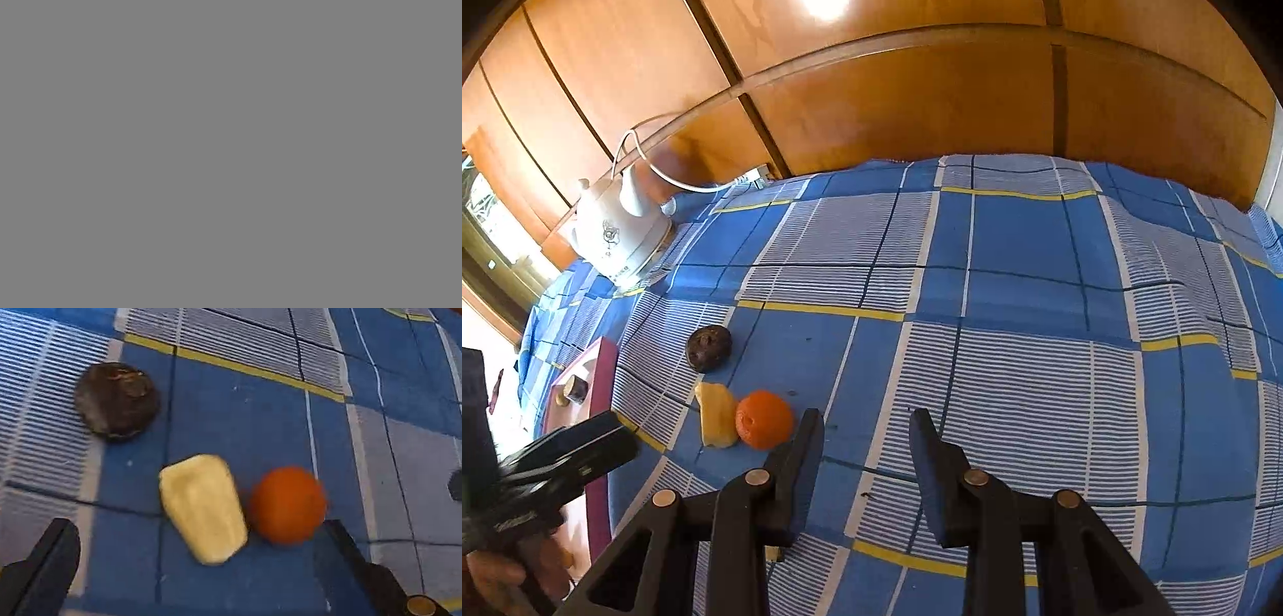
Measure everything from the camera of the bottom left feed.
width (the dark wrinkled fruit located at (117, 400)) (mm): 41
